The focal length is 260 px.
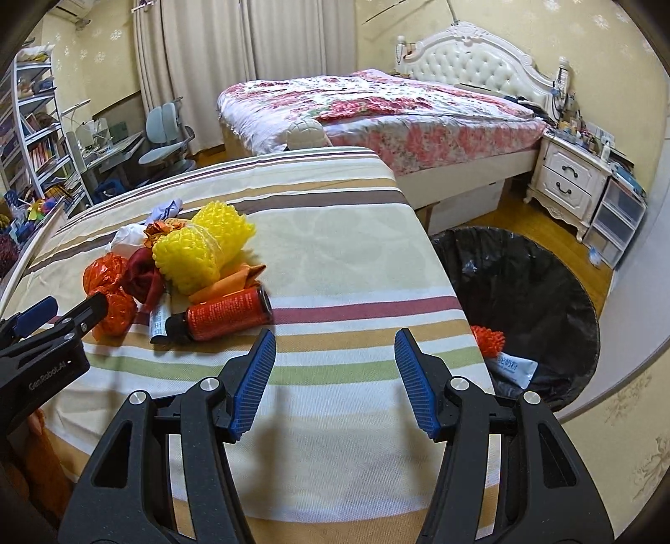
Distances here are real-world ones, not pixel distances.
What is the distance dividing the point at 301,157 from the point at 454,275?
28.1cm

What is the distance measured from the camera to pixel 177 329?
0.440ft

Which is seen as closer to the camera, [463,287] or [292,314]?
[292,314]

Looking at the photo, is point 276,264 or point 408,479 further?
point 276,264

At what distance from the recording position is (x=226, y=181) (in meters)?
0.32

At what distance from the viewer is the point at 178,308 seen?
0.17 meters

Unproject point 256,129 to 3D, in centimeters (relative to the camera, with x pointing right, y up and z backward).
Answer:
(-22.3, 39.5, -62.3)

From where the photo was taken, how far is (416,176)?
32.64 inches

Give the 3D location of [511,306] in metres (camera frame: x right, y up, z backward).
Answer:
(0.265, -0.056, -0.322)

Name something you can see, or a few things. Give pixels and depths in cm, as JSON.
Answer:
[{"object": "black-lined bin", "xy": [540, 276], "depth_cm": 29.4}, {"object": "striped bed", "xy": [335, 260], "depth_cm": 19.5}]

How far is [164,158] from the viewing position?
1.67 m

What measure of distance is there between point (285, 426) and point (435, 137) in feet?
2.96

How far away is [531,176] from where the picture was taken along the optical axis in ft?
4.51

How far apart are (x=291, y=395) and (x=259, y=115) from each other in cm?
86.2

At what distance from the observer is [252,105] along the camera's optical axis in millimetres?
903

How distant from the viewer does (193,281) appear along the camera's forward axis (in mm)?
157

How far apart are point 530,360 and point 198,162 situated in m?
2.89

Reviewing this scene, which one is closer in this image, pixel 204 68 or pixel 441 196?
pixel 441 196
